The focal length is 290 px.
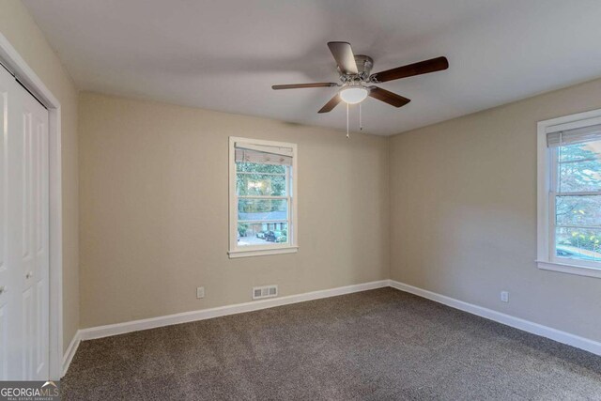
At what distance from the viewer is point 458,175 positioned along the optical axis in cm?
387

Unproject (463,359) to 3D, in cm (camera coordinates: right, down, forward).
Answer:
(145, 141, 260)

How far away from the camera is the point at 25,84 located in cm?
177

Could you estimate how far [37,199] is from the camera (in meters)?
1.98

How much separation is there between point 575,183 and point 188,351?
408cm

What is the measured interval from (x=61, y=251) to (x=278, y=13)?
7.68 feet

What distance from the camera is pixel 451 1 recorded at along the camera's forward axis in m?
1.68

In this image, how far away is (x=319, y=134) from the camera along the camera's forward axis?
170 inches

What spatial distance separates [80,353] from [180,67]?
271 centimetres

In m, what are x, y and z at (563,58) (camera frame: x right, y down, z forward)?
(2.08, -1.12, 2.31)

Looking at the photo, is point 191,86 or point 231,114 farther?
point 231,114

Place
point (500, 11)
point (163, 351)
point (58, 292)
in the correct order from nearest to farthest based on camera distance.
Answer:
point (500, 11)
point (58, 292)
point (163, 351)

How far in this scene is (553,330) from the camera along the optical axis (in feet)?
9.71

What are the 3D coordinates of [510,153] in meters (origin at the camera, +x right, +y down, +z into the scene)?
(2.38, -0.53, 3.32)

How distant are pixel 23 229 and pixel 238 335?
2.05 m

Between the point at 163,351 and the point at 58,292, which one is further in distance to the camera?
the point at 163,351

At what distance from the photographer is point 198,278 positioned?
3.49 meters

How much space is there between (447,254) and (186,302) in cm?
343

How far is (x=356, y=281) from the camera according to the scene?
4.61 meters

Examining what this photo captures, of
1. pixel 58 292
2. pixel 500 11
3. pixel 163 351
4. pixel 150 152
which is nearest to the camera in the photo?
pixel 500 11

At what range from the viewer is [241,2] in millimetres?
1689

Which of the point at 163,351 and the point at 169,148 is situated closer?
the point at 163,351

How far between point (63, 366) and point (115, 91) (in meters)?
2.50
